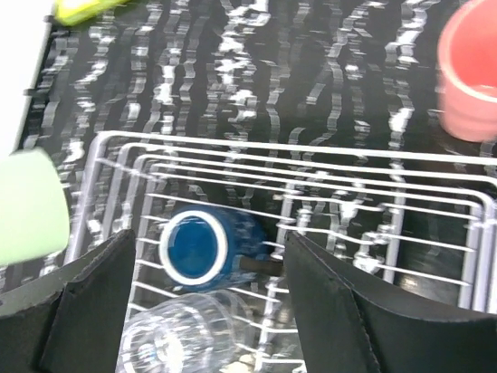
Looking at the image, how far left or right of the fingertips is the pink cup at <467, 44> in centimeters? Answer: The left/right gap between the gripper fingers and the pink cup at <467, 44> measures 21.4 centimetres right.
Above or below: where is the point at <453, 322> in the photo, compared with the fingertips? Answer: The point at <453, 322> appears below the fingertips in the photo.
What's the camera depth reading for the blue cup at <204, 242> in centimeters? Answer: The blue cup at <204, 242> has a depth from the camera of 33.5 centimetres.
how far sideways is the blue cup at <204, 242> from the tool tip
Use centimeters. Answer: The side-to-side move that centers the gripper on the blue cup at <204, 242> is 0.4 centimetres left.
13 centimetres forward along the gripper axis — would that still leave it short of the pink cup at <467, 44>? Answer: Yes.
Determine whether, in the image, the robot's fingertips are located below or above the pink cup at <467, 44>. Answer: In the image, the robot's fingertips are below the pink cup at <467, 44>.
